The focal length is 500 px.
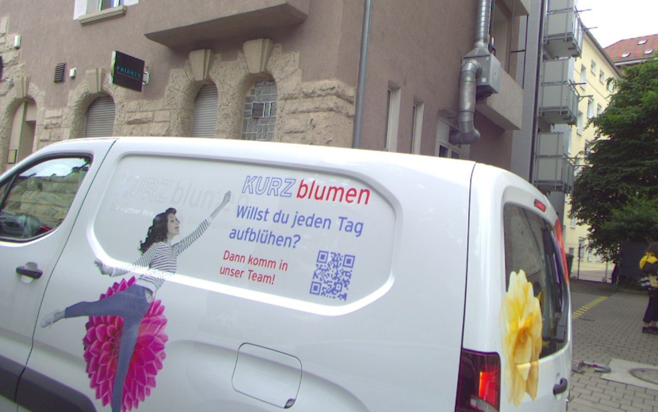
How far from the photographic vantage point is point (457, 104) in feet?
37.2

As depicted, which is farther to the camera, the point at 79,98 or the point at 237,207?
the point at 79,98

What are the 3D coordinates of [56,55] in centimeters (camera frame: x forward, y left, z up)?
(1284, 660, 352)

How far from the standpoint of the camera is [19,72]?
13.8m

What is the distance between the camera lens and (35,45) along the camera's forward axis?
1350 centimetres

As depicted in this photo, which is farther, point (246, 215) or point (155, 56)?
point (155, 56)

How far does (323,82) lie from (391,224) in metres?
6.49

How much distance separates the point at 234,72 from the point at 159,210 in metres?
7.11

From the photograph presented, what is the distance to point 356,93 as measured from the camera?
8032 millimetres

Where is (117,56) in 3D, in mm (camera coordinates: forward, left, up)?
(10120, 4069, 2771)

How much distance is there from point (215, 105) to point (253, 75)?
1.21m

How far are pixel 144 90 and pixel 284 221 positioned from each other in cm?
977

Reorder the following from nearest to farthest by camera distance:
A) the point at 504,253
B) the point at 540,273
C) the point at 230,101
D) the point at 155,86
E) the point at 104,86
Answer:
the point at 504,253 < the point at 540,273 < the point at 230,101 < the point at 155,86 < the point at 104,86

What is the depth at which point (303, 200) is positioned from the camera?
1.83 m

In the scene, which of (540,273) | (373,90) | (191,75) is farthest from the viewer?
(191,75)

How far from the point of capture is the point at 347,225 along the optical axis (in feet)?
5.79

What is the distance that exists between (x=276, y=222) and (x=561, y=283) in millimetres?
1198

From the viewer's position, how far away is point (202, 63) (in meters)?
9.47

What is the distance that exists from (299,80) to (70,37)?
7.44m

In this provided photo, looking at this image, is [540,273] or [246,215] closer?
[540,273]

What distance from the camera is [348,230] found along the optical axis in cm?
174

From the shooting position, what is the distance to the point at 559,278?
6.72 feet

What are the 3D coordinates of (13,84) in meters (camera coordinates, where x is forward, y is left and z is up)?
(13.96, 8.26, 3.09)
